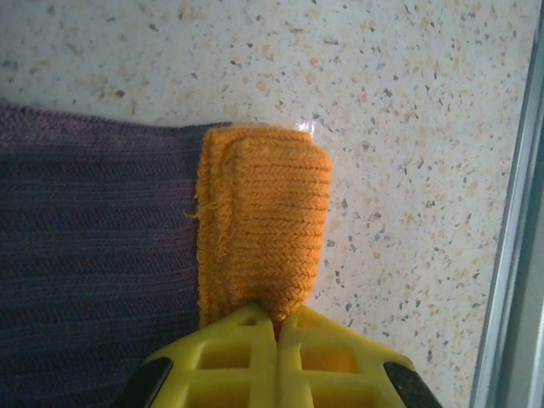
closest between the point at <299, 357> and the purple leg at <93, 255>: The point at <299, 357>
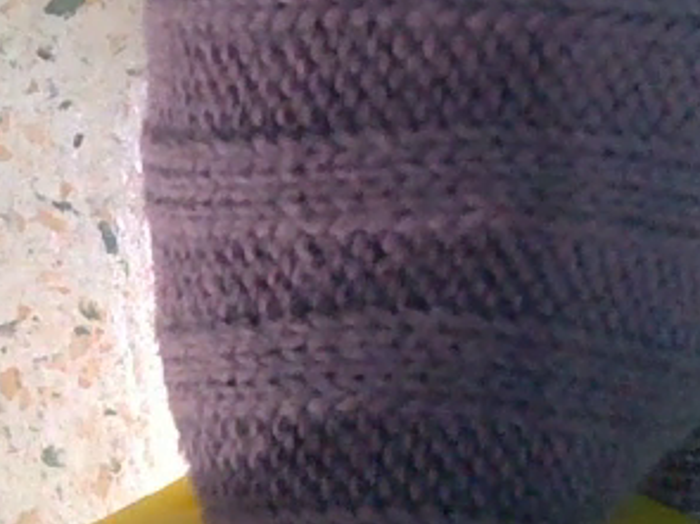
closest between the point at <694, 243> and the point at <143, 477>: The point at <694, 243>
